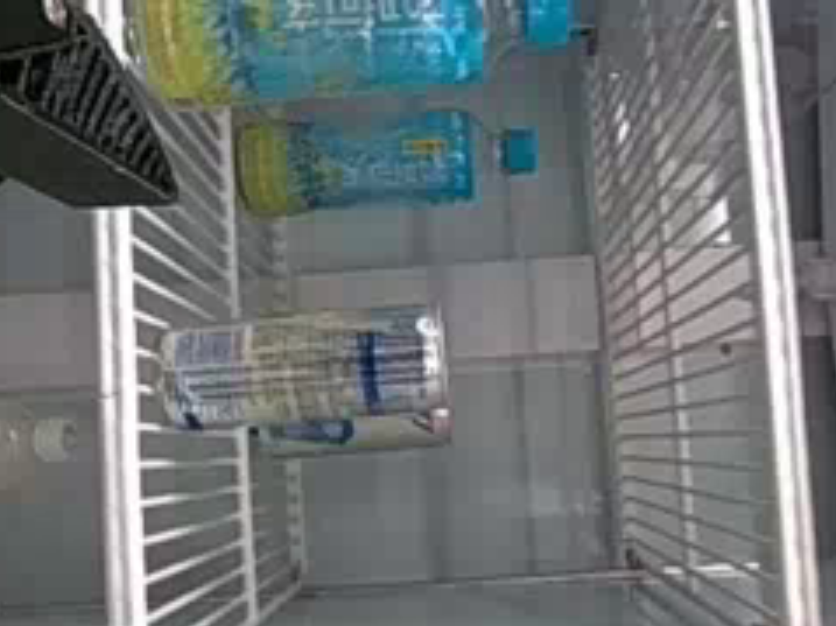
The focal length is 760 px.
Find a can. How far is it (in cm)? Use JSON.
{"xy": [320, 365], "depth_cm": 34.8}
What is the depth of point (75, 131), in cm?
13.8
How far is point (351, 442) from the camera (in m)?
0.498
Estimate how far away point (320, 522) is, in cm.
65.7
